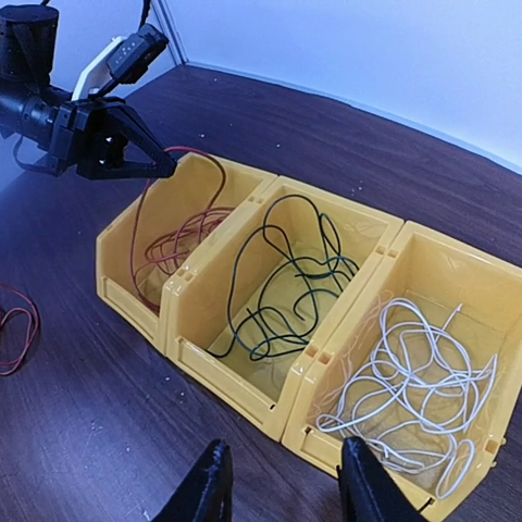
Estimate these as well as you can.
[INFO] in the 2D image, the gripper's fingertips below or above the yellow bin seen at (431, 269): below
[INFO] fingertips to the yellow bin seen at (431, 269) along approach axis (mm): 180
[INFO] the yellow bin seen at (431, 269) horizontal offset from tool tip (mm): right by 113
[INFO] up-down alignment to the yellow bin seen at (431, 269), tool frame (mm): down by 28
